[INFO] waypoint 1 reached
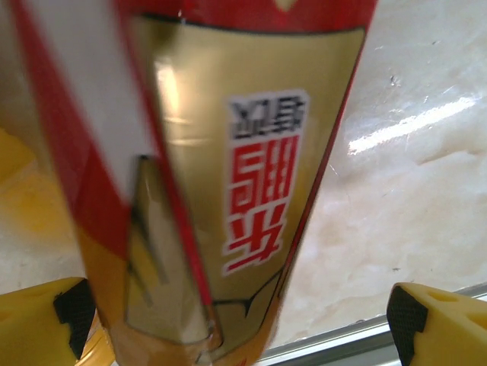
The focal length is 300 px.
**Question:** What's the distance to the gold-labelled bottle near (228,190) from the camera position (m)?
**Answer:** about 0.052 meters

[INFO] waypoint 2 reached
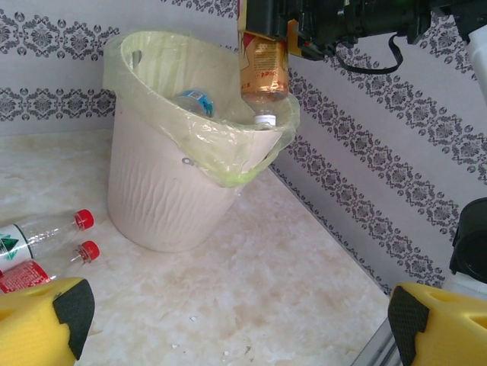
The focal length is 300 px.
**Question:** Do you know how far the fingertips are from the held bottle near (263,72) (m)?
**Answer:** about 0.342 meters

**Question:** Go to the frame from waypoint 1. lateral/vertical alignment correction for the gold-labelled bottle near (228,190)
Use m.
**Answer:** 0.002 meters to the left / 0.048 meters up

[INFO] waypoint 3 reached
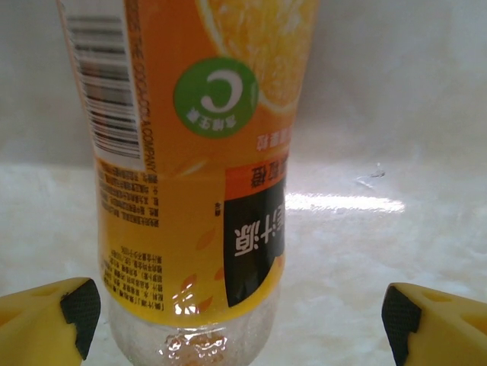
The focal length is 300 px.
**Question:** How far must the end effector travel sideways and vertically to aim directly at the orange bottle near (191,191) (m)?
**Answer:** 0.011 meters to the left / 0.042 meters up

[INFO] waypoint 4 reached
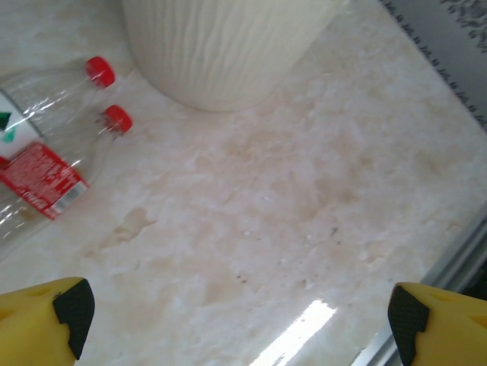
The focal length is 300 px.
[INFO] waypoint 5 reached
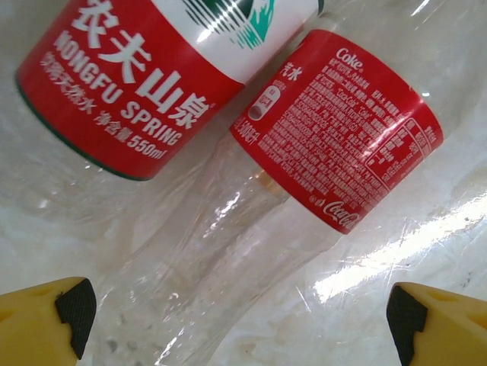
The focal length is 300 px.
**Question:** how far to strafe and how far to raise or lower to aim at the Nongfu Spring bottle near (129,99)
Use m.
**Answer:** 0.034 meters to the left / 0.055 meters up

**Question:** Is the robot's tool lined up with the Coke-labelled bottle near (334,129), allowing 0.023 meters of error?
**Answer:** nope

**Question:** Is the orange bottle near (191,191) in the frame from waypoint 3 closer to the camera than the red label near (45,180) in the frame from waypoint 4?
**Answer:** yep

